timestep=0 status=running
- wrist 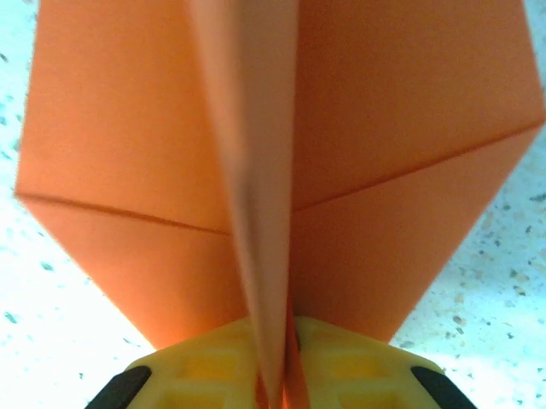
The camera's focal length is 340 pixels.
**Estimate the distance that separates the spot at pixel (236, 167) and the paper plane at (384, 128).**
About 3.4 centimeters.

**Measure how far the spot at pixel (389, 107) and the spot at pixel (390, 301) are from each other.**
About 4.9 centimeters.

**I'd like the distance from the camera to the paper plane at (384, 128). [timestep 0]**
About 7.3 centimeters.

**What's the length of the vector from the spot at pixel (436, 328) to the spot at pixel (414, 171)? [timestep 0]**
About 4.5 centimeters.

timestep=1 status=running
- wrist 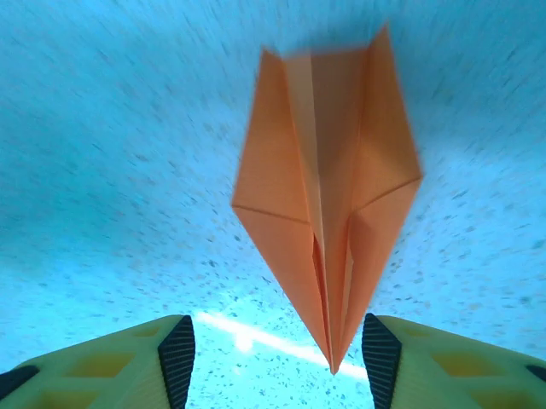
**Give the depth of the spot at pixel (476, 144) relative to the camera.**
About 18.5 centimeters.

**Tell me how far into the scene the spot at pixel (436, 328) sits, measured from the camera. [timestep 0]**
About 9.0 centimeters.

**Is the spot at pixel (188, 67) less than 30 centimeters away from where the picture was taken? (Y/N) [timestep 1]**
Y.

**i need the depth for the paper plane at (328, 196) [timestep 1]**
About 18.0 centimeters.

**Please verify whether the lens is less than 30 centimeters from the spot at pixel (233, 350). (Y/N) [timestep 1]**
Y.

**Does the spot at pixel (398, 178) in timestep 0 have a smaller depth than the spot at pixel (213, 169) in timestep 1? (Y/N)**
Y.

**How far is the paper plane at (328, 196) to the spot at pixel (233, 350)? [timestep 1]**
About 13.3 centimeters.

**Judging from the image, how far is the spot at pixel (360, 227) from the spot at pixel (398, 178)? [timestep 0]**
About 1.5 centimeters.

